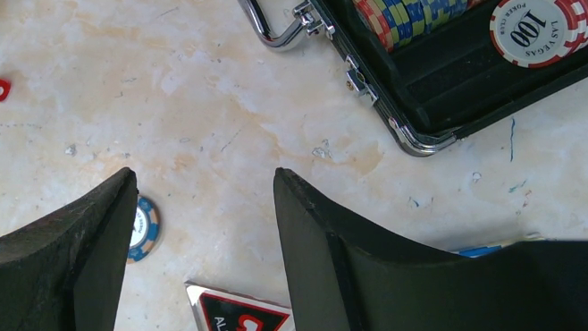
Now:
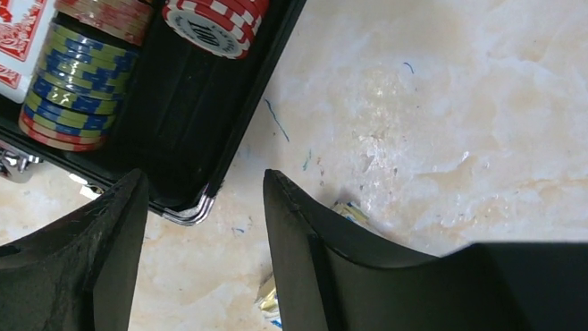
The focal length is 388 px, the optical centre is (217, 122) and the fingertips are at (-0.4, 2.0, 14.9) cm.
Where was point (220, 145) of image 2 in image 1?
[473, 116]
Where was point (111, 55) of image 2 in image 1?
out of view
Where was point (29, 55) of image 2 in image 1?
out of view
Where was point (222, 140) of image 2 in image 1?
[475, 115]
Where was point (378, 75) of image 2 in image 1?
out of view
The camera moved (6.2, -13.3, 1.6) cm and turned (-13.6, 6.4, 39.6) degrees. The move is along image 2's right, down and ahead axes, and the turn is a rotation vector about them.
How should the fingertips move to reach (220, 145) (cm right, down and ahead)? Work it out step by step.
In image 1: (473, 116)
Lens distortion: small
Corrected for the turn = (473, 116) rotated by (13.6, -6.4, -39.6) degrees = (342, -122)
Shift in y = -122 - 145 = -267 px
Pixels from centre = -122 - 122 = -244 px
Depth = (focal length × move down - pixels from centre × move ahead) / shift = (388 × (-13.3) - (-244) × 1.6) / (-267) = (-5160.4 - (-390.4)) / (-267) = -4770 / (-267) = 17.9 cm
Right of the camera = (x - centre x) × depth / focal length = (220 - 217) × 17.9 / 388 = 0.1 cm
Down from the camera = (y - centre y) × depth / focal length = (145 - 122) × 17.9 / 388 = 1.1 cm
From the fingertips = (right, down, depth) - fingertips = (0.1, 1.1, 17.9) - (-0.4, 2.0, 14.9) = (0.5, -0.9, 3.0) cm
Between the fingers? no
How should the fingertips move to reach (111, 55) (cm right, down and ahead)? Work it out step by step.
In image 1: out of view, so can't triangulate
Depth ≈ 15.7 cm
Right of the camera = (x - centre x) × depth / focal length = (111 - 217) × 15.7 / 388 = -4.3 cm
Down from the camera = (y - centre y) × depth / focal length = (55 - 122) × 15.7 / 388 = -2.7 cm
From the fingertips = (right, down, depth) - fingertips = (-4.3, -2.7, 15.7) - (-0.4, 2.0, 14.9) = (-3.9, -4.7, 0.8) cm
Between the fingers? no
